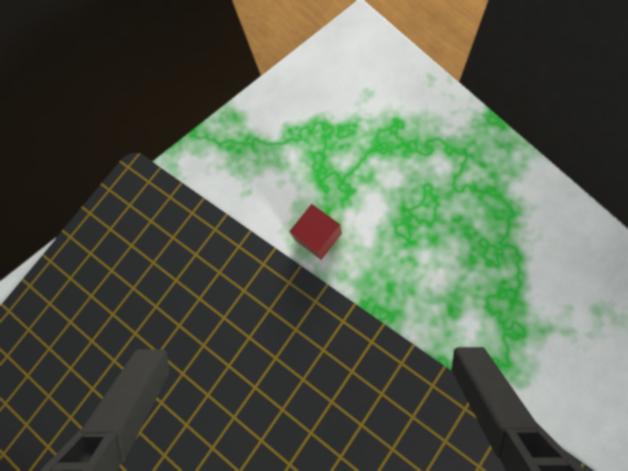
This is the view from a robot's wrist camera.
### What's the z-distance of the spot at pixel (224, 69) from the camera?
about 67.6 centimetres

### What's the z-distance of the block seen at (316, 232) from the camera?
about 23.6 centimetres

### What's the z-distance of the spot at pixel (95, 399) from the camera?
about 24.7 centimetres

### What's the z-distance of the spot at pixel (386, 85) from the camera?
about 27.8 centimetres

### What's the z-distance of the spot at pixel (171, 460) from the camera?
about 23.3 centimetres

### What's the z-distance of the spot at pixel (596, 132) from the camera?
about 47.2 centimetres

